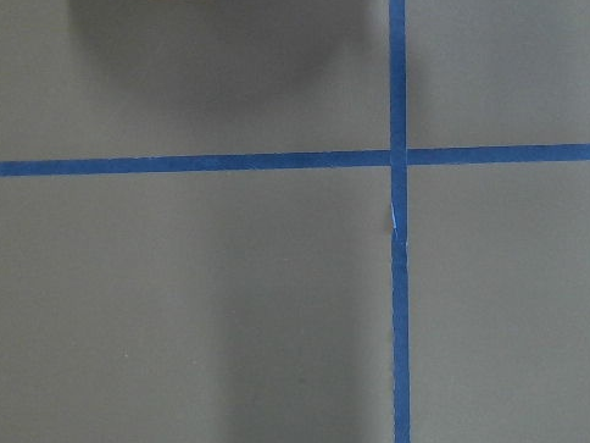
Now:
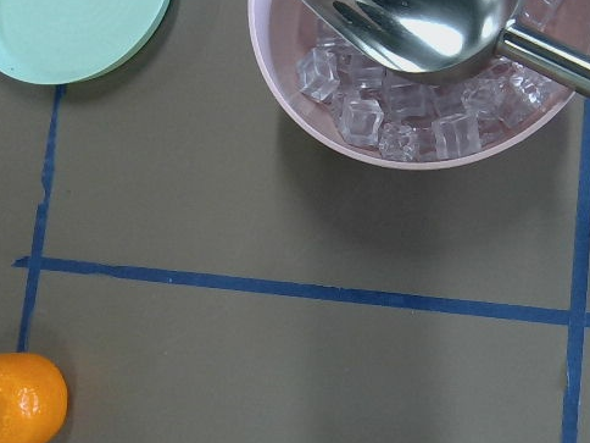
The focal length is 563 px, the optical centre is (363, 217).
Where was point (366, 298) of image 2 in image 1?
[180, 165]
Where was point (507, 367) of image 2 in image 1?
[332, 218]
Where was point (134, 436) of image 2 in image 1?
out of view
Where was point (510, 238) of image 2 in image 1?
[323, 81]
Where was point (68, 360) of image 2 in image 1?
out of view
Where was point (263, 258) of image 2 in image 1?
[67, 136]
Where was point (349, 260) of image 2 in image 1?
[158, 127]
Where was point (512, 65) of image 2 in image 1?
out of view
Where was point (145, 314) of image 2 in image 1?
out of view
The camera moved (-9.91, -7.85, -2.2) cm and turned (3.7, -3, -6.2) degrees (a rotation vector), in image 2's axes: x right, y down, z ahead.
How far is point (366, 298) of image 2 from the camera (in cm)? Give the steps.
In image 1: (180, 165)
Lens distortion: small
Without the rotation = (180, 165) rotated by (-3.7, 3, 6.2) degrees = (217, 184)
Shift in x = 217 - 366 = -149 px
Pixels from centre = 217 - 363 = -146 px
Depth = (focal length * move right - pixels from centre * move ahead) / shift = (563 * (-9.91) - (-146) * (-2.2)) / (-149) = (-5579.33 - 321.2) / (-149) = -5900.53 / (-149) = 39.6 cm
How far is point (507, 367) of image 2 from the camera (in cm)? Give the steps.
In image 1: (332, 218)
Lens distortion: small
Without the rotation = (332, 218) rotated by (-3.7, 3, 6.2) degrees = (360, 253)
Shift in x = 360 - 507 = -147 px
Pixels from centre = 360 - 363 = -3 px
Depth = (focal length * move right - pixels from centre * move ahead) / shift = (563 * (-9.91) - (-3) * (-2.2)) / (-147) = (-5579.33 - 6.6) / (-147) = -5585.93 / (-147) = 38.0 cm
